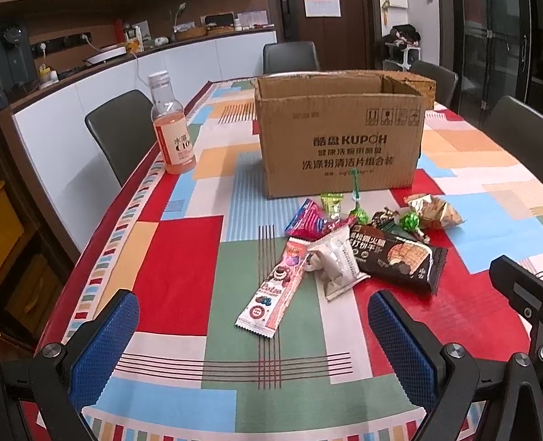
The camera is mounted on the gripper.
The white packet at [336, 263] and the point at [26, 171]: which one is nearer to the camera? The white packet at [336, 263].
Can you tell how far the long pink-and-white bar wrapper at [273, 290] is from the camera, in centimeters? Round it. 27 centimeters.
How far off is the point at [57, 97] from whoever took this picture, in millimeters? 759 millimeters.
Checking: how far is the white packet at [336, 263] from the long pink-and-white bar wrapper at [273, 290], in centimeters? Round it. 7 centimeters.
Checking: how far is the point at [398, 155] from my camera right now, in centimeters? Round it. 36 centimeters.
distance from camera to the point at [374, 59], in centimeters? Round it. 216 centimeters.
